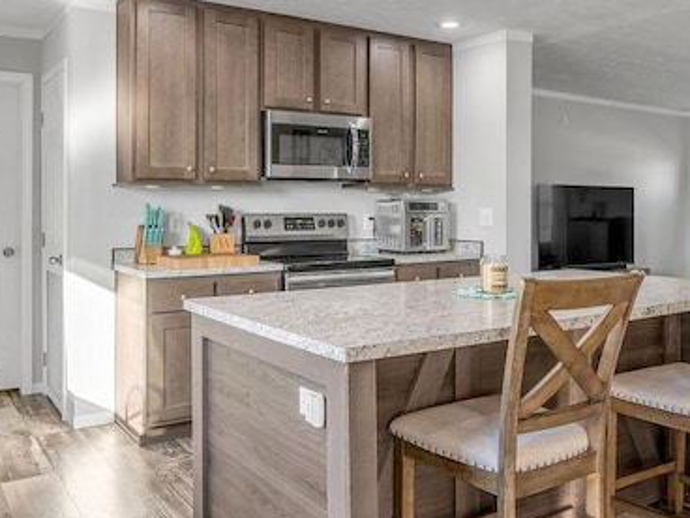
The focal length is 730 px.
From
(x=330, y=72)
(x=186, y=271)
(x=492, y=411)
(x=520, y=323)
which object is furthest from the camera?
(x=330, y=72)

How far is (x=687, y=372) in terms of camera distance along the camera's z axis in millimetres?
2486

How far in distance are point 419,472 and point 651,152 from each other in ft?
23.0

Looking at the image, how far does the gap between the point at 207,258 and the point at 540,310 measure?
283cm

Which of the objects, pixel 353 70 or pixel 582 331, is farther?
pixel 353 70

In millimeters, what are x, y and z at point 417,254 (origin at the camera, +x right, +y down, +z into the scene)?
(495, -33, 4942)

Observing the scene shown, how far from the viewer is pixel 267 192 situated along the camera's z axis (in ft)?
16.1

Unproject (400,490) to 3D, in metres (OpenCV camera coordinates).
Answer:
(0.16, 0.65, 2.07)

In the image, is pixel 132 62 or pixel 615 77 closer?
pixel 132 62

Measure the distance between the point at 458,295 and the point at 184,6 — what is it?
105 inches

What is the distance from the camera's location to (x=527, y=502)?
8.00 feet

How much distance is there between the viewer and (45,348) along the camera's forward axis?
499 centimetres

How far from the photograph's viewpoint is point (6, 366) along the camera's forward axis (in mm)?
5096

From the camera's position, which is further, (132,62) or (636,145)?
(636,145)

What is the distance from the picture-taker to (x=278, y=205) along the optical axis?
4.96 meters

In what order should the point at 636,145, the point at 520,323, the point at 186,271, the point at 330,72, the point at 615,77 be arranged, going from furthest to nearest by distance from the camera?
the point at 636,145 → the point at 615,77 → the point at 330,72 → the point at 186,271 → the point at 520,323

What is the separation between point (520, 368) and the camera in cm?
170

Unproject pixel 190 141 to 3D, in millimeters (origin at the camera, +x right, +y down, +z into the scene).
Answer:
(-883, -678, 4294)

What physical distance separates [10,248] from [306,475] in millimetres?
3891

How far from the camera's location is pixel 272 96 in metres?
4.52

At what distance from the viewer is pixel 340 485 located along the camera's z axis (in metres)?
1.68

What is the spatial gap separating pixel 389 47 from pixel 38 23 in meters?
2.22

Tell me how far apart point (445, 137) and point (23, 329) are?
3.15 meters
